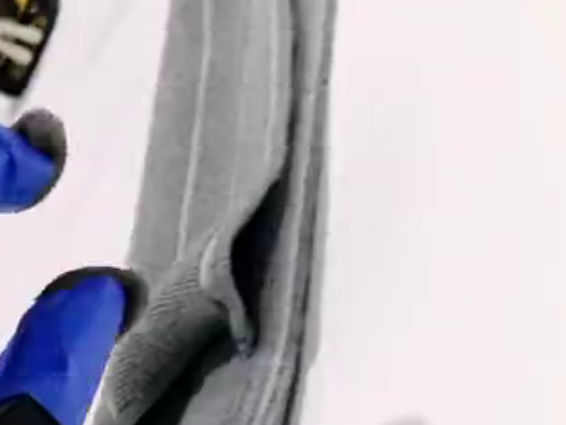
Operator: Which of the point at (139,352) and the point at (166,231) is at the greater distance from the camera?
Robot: point at (166,231)
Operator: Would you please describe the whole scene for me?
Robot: A piece of grey fabric with lighter stripes lies on a plain white surface, with a fold opening up near its lower part. Two blue gripper fingertips with dark edges come in from the left, the lower one beside the fabric. Part of a dark object with light and yellowish markings shows in the top left corner.
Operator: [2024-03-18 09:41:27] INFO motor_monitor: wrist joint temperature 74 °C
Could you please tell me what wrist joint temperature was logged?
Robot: It was 74 °C.
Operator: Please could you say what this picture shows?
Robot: It shows blue, dark-edged gripper fingers next to a folded, striped grey piece of fabric on a white surface.
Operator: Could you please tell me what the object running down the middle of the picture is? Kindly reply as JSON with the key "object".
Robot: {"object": "folded grey fabric with lighter stripes"}
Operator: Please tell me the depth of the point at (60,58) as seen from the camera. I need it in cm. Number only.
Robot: 54.8
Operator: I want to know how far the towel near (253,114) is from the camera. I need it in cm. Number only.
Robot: 25.2
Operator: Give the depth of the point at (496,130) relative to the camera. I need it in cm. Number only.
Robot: 18.3
